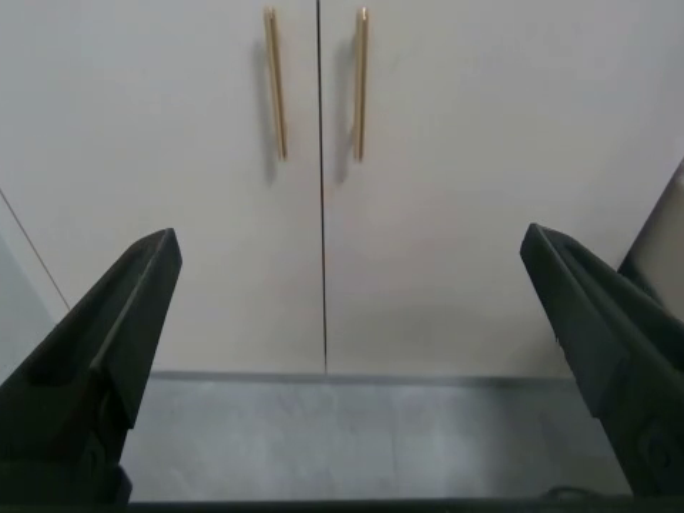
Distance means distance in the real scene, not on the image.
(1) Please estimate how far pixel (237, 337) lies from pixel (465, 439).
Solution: Roughly 48.7 cm.
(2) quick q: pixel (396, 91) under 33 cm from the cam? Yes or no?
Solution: No.
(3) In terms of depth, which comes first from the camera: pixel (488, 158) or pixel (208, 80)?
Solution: Pixel (208, 80).
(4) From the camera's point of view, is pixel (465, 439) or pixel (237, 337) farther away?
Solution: Pixel (465, 439).
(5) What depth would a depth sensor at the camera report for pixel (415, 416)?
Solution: Roughly 93.4 cm.
